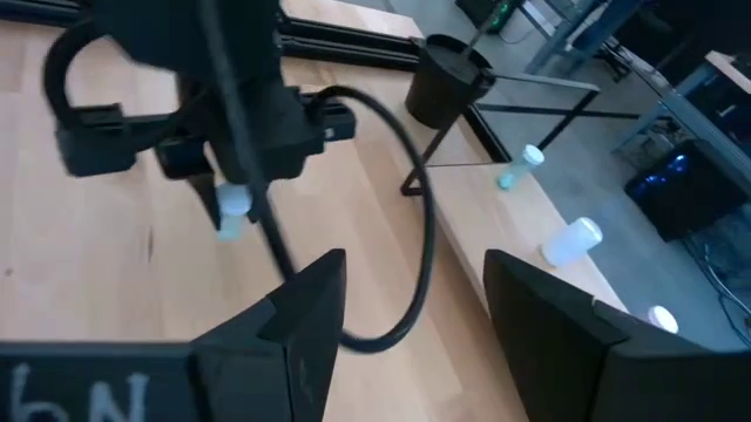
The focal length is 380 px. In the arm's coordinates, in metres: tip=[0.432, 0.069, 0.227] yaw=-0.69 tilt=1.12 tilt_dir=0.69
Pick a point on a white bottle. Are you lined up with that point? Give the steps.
White bottle: at (530, 158)
Going straight down, the gripper lands: below the image
Offset right in the image: about 0.235 m
Offset up in the image: about 0.284 m
Image right, in the arm's axes = (cos(yaw), sin(yaw)) = (cos(-0.69), sin(-0.69)) = (0.771, -0.637)
Image up, in the arm's axes = (-sin(yaw), cos(yaw)) = (0.637, 0.771)
Move = offset right * image right + offset up * image up = 0.235 * (0.771, -0.637) + 0.284 * (0.637, 0.771) = (0.362, 0.069) m
Goal = tip + move = (0.432, 0.069) + (0.362, 0.069) = (0.794, 0.138) m
Distance to move = sqrt(0.362^2 + 0.069^2) = 0.369 m
Lined up (within 0.02 m)? 0.369 >= 0.02, so no
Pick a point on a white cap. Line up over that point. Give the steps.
White cap: at (663, 317)
Going straight down, the gripper lands: below the image
Offset right in the image: about 0.342 m
Offset up in the image: about 0.105 m
Image right, in the arm's axes = (cos(yaw), sin(yaw)) = (cos(-0.69), sin(-0.69)) = (0.771, -0.637)
Image up, in the arm's axes = (-sin(yaw), cos(yaw)) = (0.637, 0.771)
Move = offset right * image right + offset up * image up = 0.342 * (0.771, -0.637) + 0.105 * (0.637, 0.771) = (0.331, -0.137) m
Goal = tip + move = (0.432, 0.069) + (0.331, -0.137) = (0.763, -0.068) m
Distance to move = sqrt(0.331^2 + (-0.137)^2) = 0.358 m
Already lined up (within 0.02 m)? 0.358 >= 0.02, so no
